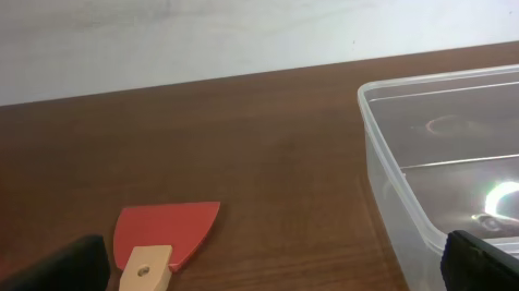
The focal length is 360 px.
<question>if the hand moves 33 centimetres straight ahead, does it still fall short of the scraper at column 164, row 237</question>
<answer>No</answer>
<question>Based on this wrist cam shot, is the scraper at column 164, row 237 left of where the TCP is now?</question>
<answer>Yes</answer>
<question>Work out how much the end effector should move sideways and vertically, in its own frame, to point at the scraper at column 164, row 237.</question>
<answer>9.9 centimetres left and 14.8 centimetres down</answer>
